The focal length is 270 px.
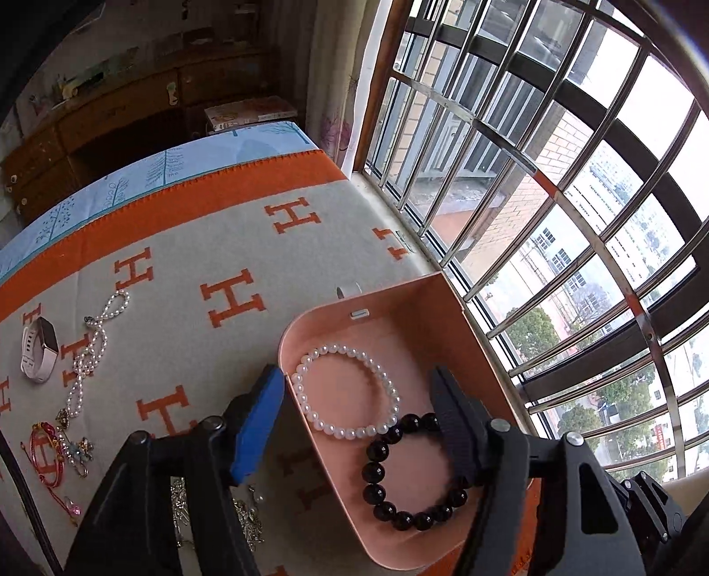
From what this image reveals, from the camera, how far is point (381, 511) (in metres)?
0.133

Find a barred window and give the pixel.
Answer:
[554,221]

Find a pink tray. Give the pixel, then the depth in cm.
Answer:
(399, 310), 21.5 cm

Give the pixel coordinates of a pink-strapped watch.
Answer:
[38, 350]

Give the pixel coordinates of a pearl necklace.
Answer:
[94,346]

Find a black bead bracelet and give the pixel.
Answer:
(412,476)

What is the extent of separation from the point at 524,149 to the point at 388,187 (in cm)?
52.9

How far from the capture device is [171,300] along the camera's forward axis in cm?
19.5

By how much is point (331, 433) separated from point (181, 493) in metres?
0.121

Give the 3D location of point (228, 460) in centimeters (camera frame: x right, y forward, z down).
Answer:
(-3.4, 5.8, 4.7)

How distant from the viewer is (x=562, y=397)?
459 mm

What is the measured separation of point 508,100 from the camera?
0.396m

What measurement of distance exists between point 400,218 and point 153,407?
80.5cm

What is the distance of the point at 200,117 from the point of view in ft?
2.317

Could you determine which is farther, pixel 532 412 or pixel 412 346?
pixel 532 412

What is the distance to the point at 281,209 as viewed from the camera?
272 mm

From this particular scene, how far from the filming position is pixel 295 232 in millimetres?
258

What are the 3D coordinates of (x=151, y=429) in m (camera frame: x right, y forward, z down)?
(-0.148, 0.138, 0.100)

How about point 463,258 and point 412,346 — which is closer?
point 412,346

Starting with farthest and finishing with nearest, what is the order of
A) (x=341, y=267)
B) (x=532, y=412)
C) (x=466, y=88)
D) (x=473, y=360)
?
(x=532, y=412) → (x=466, y=88) → (x=341, y=267) → (x=473, y=360)

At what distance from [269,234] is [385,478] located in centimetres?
23.1

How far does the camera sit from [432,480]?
156 mm

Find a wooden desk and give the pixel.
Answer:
[110, 115]
